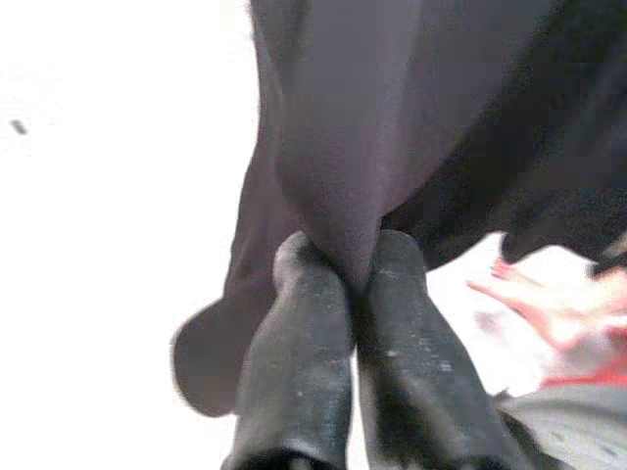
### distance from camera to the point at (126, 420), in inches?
25 inches.

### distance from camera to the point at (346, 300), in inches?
3 inches.

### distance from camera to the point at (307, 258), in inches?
3 inches.

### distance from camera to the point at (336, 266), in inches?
3 inches.

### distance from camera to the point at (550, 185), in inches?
7 inches.

